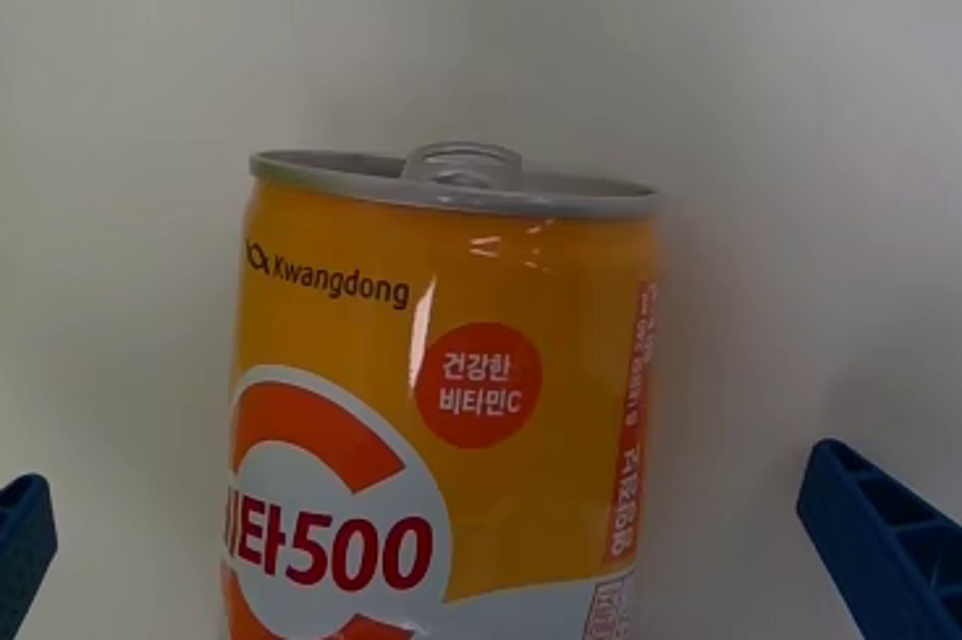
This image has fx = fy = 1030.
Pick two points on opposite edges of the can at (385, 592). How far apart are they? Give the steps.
Actual size ≈ 4.9 cm
Edge pixels: (222, 580), (627, 610)
Size in the image = √((627 − 222)² + (610 − 580)²) = 406 px
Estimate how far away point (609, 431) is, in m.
0.116
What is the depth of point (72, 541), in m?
0.194
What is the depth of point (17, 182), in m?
0.196
